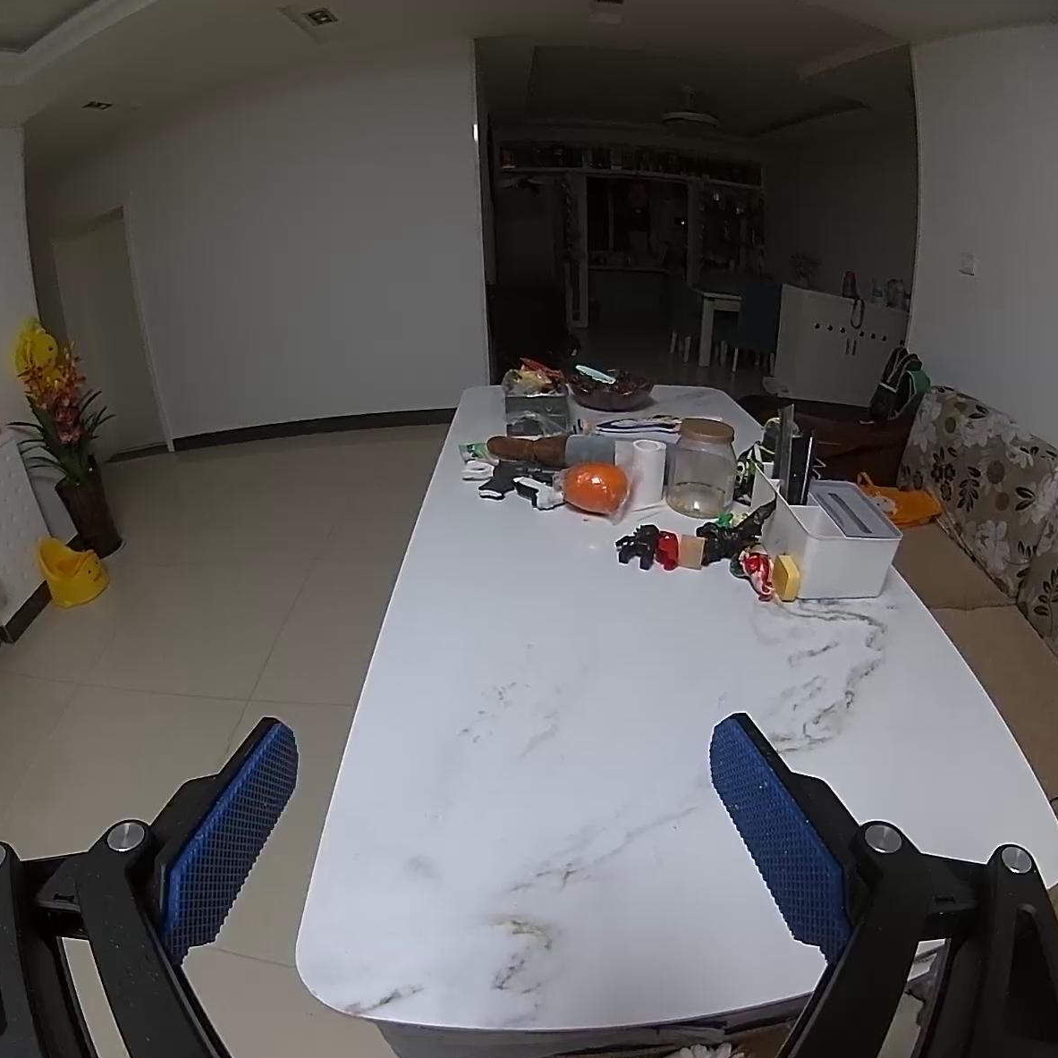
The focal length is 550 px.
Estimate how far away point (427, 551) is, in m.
0.831
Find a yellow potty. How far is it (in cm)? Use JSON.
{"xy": [73, 571], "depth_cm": 196.3}
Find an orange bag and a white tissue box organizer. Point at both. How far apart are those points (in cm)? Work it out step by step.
Orange bag: at (594, 485), depth ~ 86.6 cm
White tissue box organizer: at (834, 542), depth ~ 63.6 cm
Difference in the image plane ~ 31.1 cm
Depth difference = 86.6 - 63.6 = 23.0 cm
Total distance = sqrt(difference in the image plane**2 + depth difference**2) = sqrt(31.1**2 + 23.0**2) = 38.7 cm
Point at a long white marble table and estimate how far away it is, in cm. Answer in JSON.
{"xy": [590, 756], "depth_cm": 51.1}
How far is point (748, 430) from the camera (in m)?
1.250
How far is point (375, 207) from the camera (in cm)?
267.6
